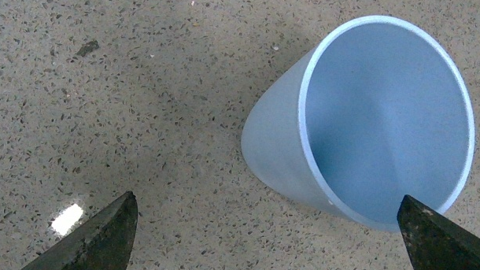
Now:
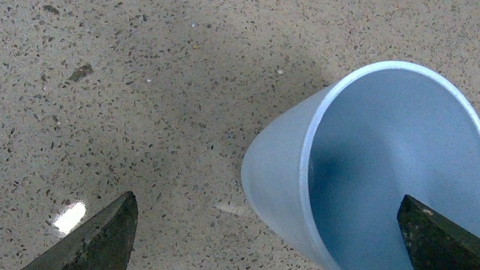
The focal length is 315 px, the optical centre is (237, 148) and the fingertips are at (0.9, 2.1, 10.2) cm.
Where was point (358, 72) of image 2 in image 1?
[342, 27]
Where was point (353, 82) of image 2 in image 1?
[338, 37]
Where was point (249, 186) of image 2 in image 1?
[250, 154]
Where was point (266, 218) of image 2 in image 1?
[270, 181]
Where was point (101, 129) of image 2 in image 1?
[108, 101]
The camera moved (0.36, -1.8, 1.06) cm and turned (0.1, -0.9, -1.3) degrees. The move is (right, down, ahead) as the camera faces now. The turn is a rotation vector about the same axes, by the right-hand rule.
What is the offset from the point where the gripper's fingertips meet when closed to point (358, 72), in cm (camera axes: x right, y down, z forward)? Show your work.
Same point in image 1: (342, 27)
Lens distortion: small
Without the rotation = (342, 27) rotated by (-0.1, 0.9, 1.3) degrees = (350, 29)
Disparity in y = 29 - 72 = -43 px
Pixels from centre = 29 - 148 = -119 px
Depth = (focal length * move down - pixels from centre * move ahead) / disparity = (315 * (-1.8) - (-119) * 1.06) / (-43) = (-567 - (-126.14)) / (-43) = -440.86 / (-43) = 10.3 cm
Right of the camera = (x - centre x) * depth / focal length = (358 - 237) * 10.3 / 315 = 4.0 cm
Down from the camera = (y - centre y) * depth / focal length = (72 - 148) * 10.3 / 315 = -2.5 cm
Offset = (right, down, depth) - fingertips = (4.0, -2.5, 10.3) - (0.9, 2.1, 10.2) = (3.1, -4.6, 0.1) cm
Between the fingers? no
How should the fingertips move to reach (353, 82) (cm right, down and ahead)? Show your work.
Same point in image 1: (338, 37)
Lens distortion: small
Without the rotation = (338, 37) rotated by (-0.1, 0.9, 1.3) degrees = (346, 39)
Disparity in y = 39 - 82 = -43 px
Pixels from centre = 39 - 148 = -109 px
Depth = (focal length * move down - pixels from centre * move ahead) / disparity = (315 * (-1.8) - (-109) * 1.06) / (-43) = (-567 - (-115.54)) / (-43) = -451.46 / (-43) = 10.5 cm
Right of the camera = (x - centre x) * depth / focal length = (353 - 237) * 10.5 / 315 = 3.9 cm
Down from the camera = (y - centre y) * depth / focal length = (82 - 148) * 10.5 / 315 = -2.2 cm
Offset = (right, down, depth) - fingertips = (3.9, -2.2, 10.5) - (0.9, 2.1, 10.2) = (3.0, -4.3, 0.3) cm
Between the fingers? no
